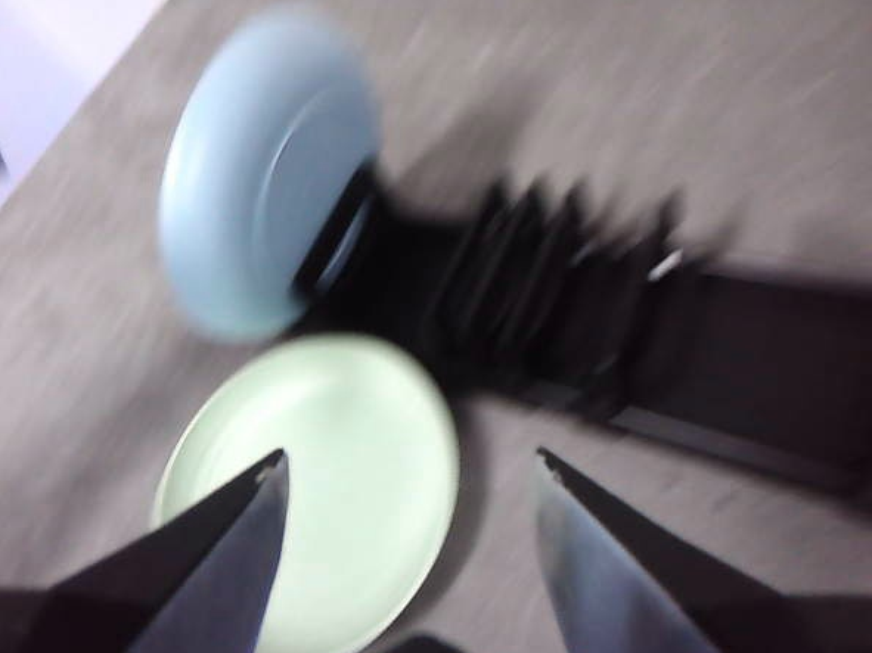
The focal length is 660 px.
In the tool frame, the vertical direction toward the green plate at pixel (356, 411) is down.
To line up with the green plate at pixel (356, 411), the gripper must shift left.
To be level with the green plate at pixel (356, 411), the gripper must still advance 28 cm.
